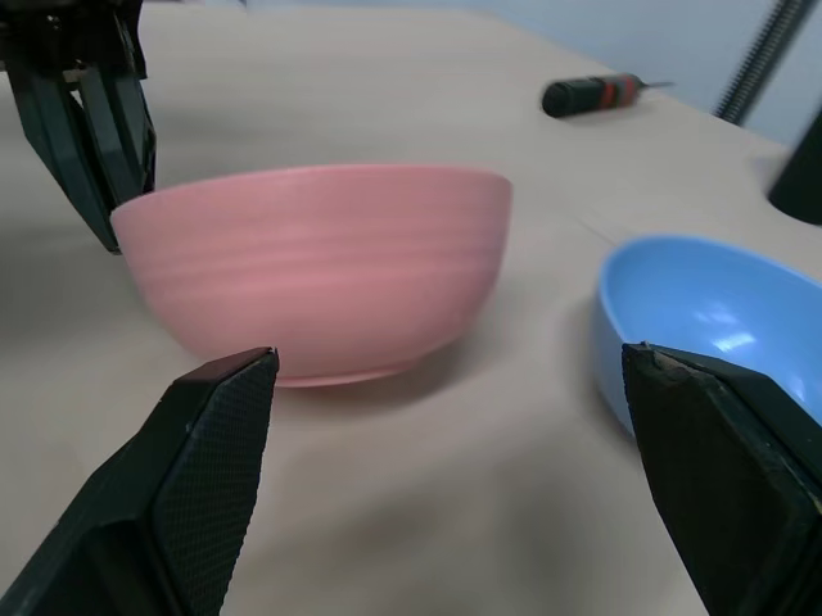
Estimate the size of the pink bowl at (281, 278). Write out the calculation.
Real span ≈ 11.9 cm
Edge pixels: (139, 289), (500, 263)
Span in the image = √((500 - 139)² + (289 - 263)²) = 362 px
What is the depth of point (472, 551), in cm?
16.7
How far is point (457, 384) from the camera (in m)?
0.223
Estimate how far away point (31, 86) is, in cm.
14.7
